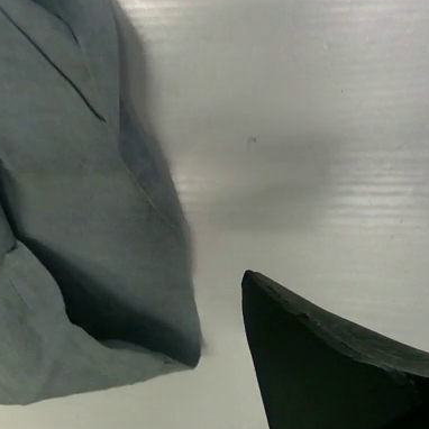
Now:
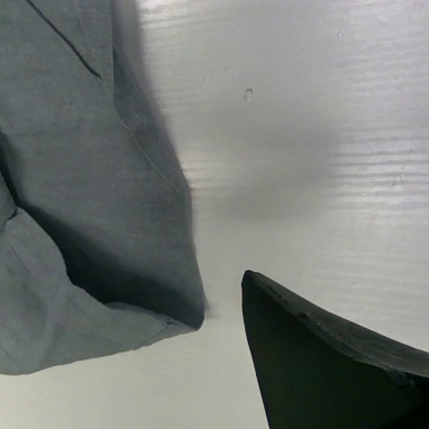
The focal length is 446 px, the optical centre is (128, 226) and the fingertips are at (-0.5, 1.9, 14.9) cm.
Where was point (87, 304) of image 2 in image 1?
[84, 342]
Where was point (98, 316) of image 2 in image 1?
[95, 353]
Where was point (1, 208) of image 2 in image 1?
[1, 241]
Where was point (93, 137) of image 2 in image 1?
[96, 176]
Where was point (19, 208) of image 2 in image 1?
[18, 241]
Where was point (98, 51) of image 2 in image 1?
[104, 97]
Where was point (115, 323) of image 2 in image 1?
[111, 360]
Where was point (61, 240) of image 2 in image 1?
[59, 275]
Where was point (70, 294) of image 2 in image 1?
[67, 332]
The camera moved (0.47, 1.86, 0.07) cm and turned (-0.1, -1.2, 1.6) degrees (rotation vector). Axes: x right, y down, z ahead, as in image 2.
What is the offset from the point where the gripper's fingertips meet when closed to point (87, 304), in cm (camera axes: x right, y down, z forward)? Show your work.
Same point in image 1: (84, 342)
Lens distortion: small
With the camera's turn undone = (84, 342) rotated by (0.1, 1.2, -1.6) degrees = (97, 342)
Disparity in y = 342 - 304 = 38 px
Pixels from centre = 342 - 226 = 116 px
Depth = (focal length × move down - pixels from centre × move ahead) / disparity = (446 × 1.86 - 116 × 0.07) / 38 = (829.56 - 8.12) / 38 = 821.44 / 38 = 21.6 cm
Right of the camera = (x - centre x) × depth / focal length = (87 - 128) × 21.6 / 446 = -2.0 cm
Down from the camera = (y - centre y) × depth / focal length = (304 - 226) × 21.6 / 446 = 3.8 cm
From the fingertips = (right, down, depth) - fingertips = (-2.0, 3.8, 21.6) - (-0.5, 1.9, 14.9) = (-1.5, 1.9, 6.7) cm
Is that point where the fingertips would close? no
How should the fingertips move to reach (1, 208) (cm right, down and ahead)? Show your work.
Same point in image 1: (1, 241)
Lens distortion: small
With the camera's turn undone = (1, 241) rotated by (0.1, 1.2, -1.6) degrees = (12, 244)
Disparity in y = 244 - 208 = 36 px
Pixels from centre = 244 - 226 = 18 px
Depth = (focal length × move down - pixels from centre × move ahead) / disparity = (446 × 1.86 - 18 × 0.07) / 36 = (829.56 - 1.26) / 36 = 828.3 / 36 = 23.0 cm
Right of the camera = (x - centre x) × depth / focal length = (1 - 128) × 23.0 / 446 = -6.5 cm
Down from the camera = (y - centre y) × depth / focal length = (208 - 226) × 23.0 / 446 = -0.9 cm
From the fingertips = (right, down, depth) - fingertips = (-6.5, -0.9, 23.0) - (-0.5, 1.9, 14.9) = (-6.0, -2.8, 8.1) cm
Is that point where the fingertips would close? no
